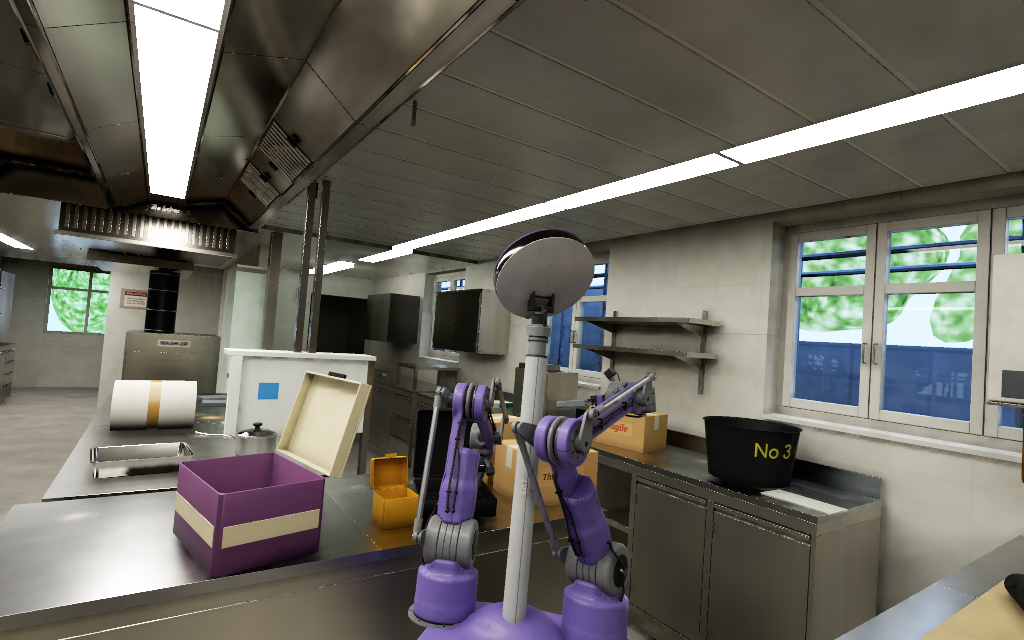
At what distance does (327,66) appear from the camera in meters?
1.805

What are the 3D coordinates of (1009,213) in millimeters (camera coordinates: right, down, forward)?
(2142, -459, 2219)

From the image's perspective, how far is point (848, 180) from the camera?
93.26 inches

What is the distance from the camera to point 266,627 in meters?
1.307

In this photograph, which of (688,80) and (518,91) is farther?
(518,91)

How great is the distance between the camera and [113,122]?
2303mm

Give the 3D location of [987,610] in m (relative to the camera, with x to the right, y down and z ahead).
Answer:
(1.240, 0.757, 1.344)

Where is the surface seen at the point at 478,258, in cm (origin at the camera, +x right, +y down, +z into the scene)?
(-36.2, -66.5, 557.4)

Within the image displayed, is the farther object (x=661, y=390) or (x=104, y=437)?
(x=661, y=390)

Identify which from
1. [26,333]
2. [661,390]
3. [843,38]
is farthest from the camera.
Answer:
[26,333]

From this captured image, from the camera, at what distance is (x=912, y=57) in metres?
1.397

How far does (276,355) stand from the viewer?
2.772 m

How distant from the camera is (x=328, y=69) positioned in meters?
1.815

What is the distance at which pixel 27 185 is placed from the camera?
3.624 m

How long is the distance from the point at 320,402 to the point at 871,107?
2032mm

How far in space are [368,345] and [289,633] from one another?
7360 mm

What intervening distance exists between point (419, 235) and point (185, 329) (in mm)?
5836

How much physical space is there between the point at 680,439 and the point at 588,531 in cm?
242.8

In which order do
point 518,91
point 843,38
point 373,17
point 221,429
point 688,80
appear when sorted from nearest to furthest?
1. point 843,38
2. point 373,17
3. point 688,80
4. point 518,91
5. point 221,429

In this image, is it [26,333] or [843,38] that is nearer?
[843,38]

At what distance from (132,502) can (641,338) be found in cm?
299.9

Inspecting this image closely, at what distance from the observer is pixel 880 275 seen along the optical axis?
102.38 inches

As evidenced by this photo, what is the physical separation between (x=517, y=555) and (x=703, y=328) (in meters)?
2.477
